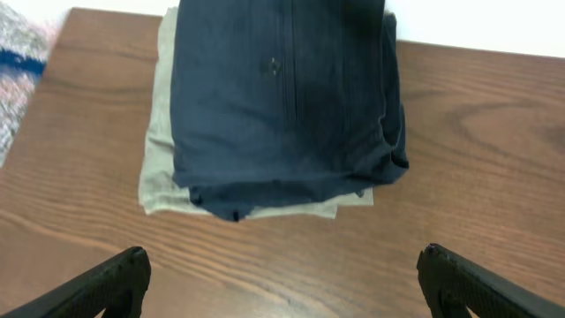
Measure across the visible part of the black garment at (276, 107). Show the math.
Real size ≈ 24.0 cm
Endpoints: (170, 112), (400, 102)
Size in the image = √((400 − 170)² + (112 − 102)²) = 230 px
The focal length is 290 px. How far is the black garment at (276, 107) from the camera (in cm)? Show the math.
Depth = focal length × real size ÷ size in the image = 290 × 24.0 ÷ 230 = 30.3 cm
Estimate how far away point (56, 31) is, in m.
0.46
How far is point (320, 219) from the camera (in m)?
0.34
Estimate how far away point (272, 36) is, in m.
0.30
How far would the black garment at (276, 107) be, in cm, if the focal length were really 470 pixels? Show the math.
Depth = focal length × real size ÷ size in the image = 470 × 24.0 ÷ 230 = 49.0 cm
